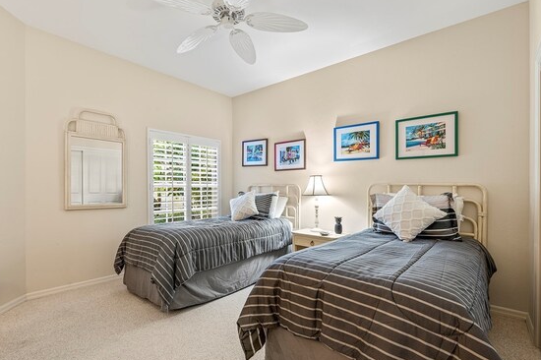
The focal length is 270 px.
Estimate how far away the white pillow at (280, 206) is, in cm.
401.6
